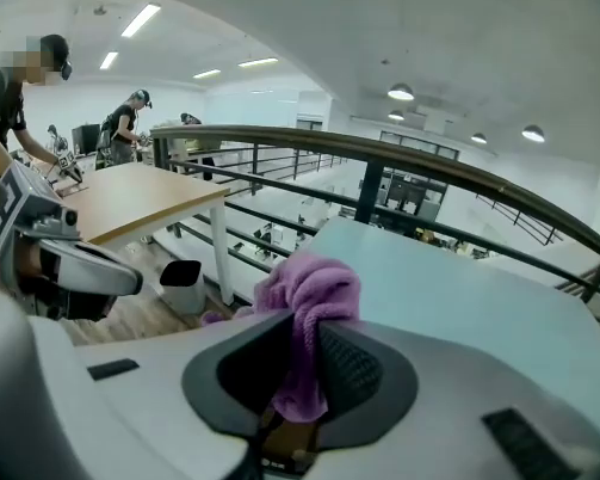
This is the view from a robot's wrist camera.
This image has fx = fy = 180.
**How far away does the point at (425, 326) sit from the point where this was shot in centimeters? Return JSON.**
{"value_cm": 26.5}

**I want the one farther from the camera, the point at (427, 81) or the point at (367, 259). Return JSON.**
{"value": "point at (427, 81)"}

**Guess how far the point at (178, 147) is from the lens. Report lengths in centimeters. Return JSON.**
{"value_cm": 113.7}

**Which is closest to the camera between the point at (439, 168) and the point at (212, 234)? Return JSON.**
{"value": "point at (439, 168)"}

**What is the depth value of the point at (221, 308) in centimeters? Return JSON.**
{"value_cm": 107.2}

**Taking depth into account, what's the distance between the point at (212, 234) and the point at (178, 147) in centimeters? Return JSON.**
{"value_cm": 91.5}

